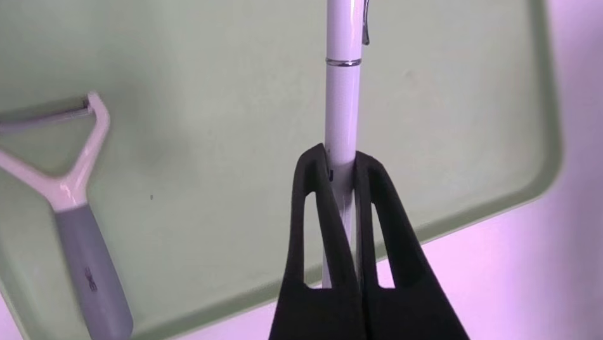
> Give a pixel on a slim white pen, and its distance along the optical axis in cm.
x=343, y=74, 9.9 centimetres
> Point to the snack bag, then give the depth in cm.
can't see any snack bag
> Where in the image do you see the peeler, and how far from the camera (in cm)?
x=68, y=200, 22.2 centimetres
> Say the depth of the surface at x=129, y=18. (in cm)
23.0 centimetres
